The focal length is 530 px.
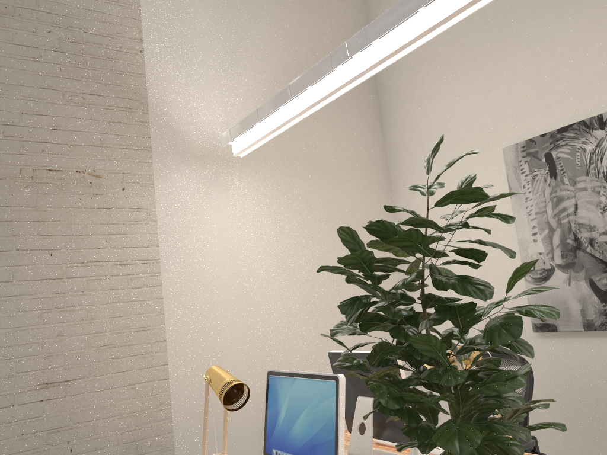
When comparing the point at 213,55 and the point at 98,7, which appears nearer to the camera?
the point at 98,7

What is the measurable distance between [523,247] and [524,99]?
3.07ft

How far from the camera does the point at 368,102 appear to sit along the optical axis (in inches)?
170

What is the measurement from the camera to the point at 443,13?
184 cm

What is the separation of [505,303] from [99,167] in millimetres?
2666

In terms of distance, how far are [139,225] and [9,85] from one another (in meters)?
0.99

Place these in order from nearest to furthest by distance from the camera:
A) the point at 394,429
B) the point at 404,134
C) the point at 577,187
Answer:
1. the point at 394,429
2. the point at 577,187
3. the point at 404,134

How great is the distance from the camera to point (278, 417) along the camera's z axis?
6.57 feet

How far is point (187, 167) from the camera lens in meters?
3.30

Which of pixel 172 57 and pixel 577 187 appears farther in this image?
pixel 172 57

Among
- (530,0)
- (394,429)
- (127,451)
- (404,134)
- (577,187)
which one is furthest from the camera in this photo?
(404,134)

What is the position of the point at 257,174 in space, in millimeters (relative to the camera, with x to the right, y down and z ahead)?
(-314, -418, 3593)

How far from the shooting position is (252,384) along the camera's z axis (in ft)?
10.8

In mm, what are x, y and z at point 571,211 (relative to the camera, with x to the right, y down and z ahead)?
(1550, -138, 3037)

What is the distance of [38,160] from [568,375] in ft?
10.7

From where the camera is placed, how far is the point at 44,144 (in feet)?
9.35

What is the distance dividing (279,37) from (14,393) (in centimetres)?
289

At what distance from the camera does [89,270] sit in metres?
2.87

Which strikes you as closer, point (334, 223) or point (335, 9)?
point (334, 223)

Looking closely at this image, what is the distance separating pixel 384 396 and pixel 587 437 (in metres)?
2.67

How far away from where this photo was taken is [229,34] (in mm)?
3665

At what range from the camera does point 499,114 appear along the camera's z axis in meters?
3.47

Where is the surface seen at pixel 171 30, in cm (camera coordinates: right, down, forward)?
(-86, -133, 341)
